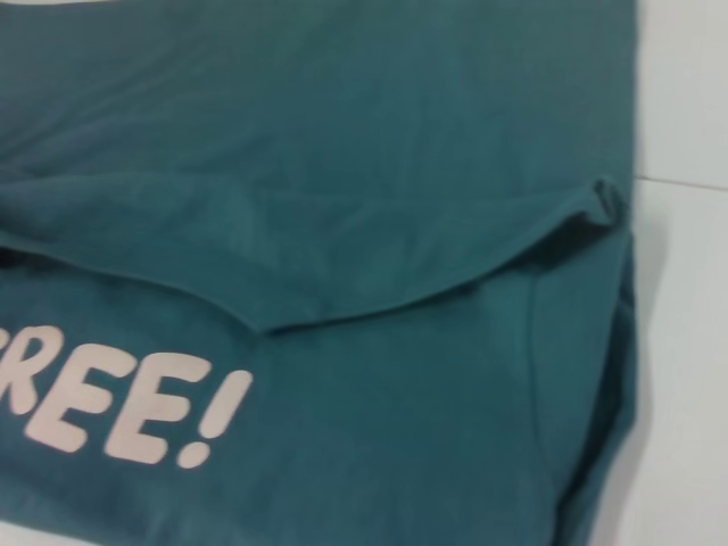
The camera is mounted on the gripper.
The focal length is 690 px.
How far away from the viewer does the spot at pixel (x=604, y=188) sit?
a: 6 inches
b: 9 inches
c: 4 inches
d: 14 inches
Answer: d
The spot at pixel (x=71, y=93) is how far from the camera?
a: 20 inches
b: 10 inches
Answer: a
From the spot at pixel (x=604, y=188), how far is the spot at pixel (x=138, y=413)?
a: 6 inches
b: 2 inches
c: 10 inches
d: 4 inches
Answer: c
Tell me which of the spot at pixel (x=138, y=413) and the spot at pixel (x=439, y=90) sits nearer to the lens.
a: the spot at pixel (x=439, y=90)
b: the spot at pixel (x=138, y=413)
Answer: b
